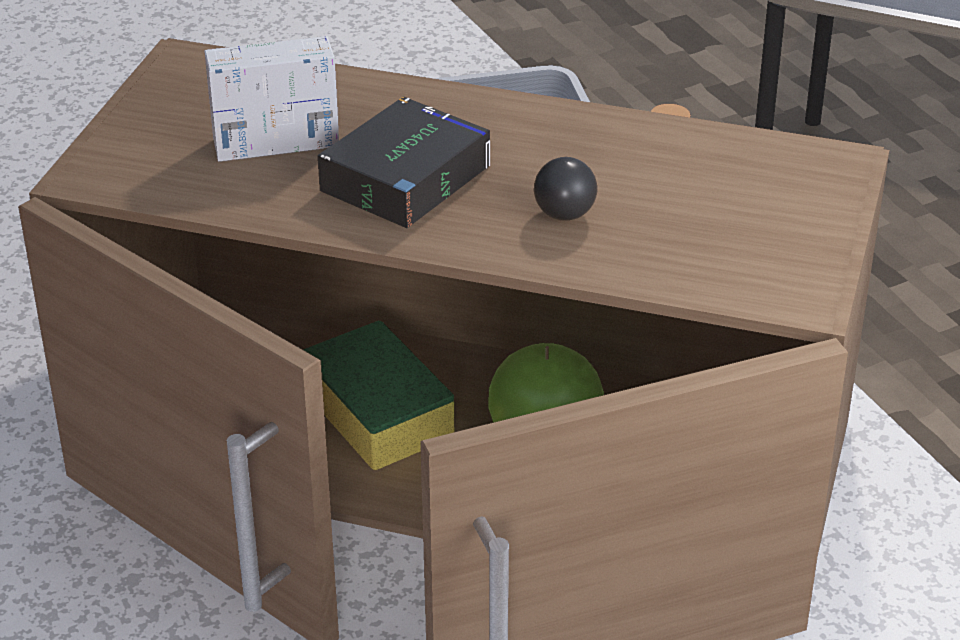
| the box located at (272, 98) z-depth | 125 cm |
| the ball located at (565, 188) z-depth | 119 cm |
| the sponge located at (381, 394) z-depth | 137 cm |
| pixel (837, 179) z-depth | 125 cm |
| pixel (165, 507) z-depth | 129 cm |
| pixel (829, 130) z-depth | 338 cm |
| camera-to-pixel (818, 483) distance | 117 cm |
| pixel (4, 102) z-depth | 178 cm |
